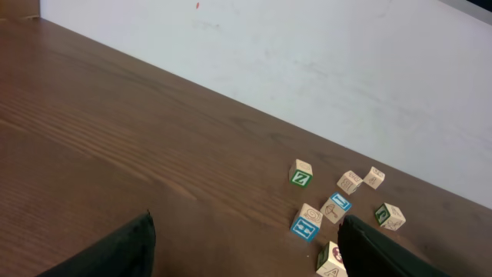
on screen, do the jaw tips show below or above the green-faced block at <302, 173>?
The jaw tips appear below the green-faced block at <302, 173> in the photo.
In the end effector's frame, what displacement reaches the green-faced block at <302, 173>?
Shift 9.1 centimetres to the right, 16.1 centimetres down and 27.5 centimetres forward.
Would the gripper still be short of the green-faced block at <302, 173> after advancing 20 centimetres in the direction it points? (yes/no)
Yes
